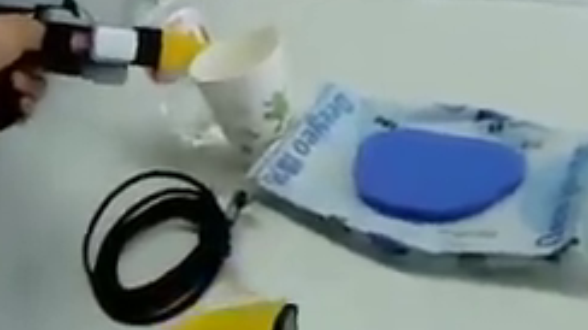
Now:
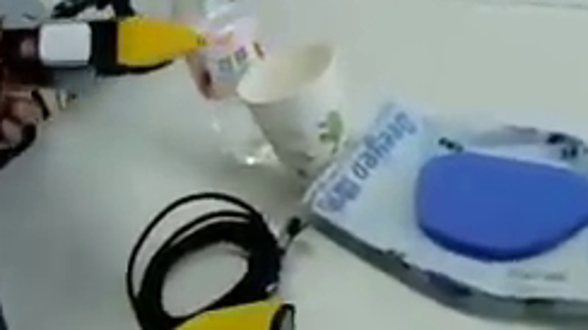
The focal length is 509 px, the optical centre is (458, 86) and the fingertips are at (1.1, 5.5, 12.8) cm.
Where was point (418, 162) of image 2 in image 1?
[356, 138]
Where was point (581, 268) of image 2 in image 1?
[509, 226]
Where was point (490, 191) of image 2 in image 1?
[425, 162]
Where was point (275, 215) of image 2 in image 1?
[223, 189]
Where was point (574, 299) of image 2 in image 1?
[502, 253]
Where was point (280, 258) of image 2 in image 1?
[228, 229]
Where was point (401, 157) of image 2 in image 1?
[339, 134]
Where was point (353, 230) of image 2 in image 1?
[296, 200]
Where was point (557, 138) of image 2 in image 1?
[485, 114]
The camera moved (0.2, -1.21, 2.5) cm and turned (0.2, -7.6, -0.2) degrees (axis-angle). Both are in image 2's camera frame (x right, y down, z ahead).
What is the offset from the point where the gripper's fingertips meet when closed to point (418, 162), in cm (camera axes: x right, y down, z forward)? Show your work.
In image 1: (356, 138)
Lens distortion: small
Corrected for the turn = (356, 138) rotated by (-0.2, 7.6, 0.2) degrees = (425, 139)
Disparity in y = 139 - 162 = -23 px
Pixels from centre = 139 - 86 = 53 px
Depth = (focal length · move down - pixels from centre · move ahead) / disparity = (509 · (-1.21) - 53 · 2.5) / (-23) = (-615.89 - 132.5) / (-23) = -748.39 / (-23) = 32.5 cm
Right of the camera = (x - centre x) · depth / focal length = (418 - 458) · 32.5 / 509 = -2.6 cm
Down from the camera = (y - centre y) · depth / focal length = (162 - 86) · 32.5 / 509 = 4.9 cm
Offset = (right, down, depth) - fingertips = (-2.6, 4.9, 32.5) - (1.1, 5.5, 12.8) = (-3.7, -0.6, 19.7) cm
Between the fingers? no
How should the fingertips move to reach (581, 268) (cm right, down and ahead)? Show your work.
In image 1: (509, 226)
Lens distortion: too large to triangulate
Depth ≈ 22.4 cm
Right of the camera ≈ 5.8 cm
Down from the camera ≈ 8.6 cm
Offset = (right, down, depth) - fingertips = (5.8, 8.6, 22.4) - (1.1, 5.5, 12.8) = (4.7, 3.1, 9.6) cm
Between the fingers? no
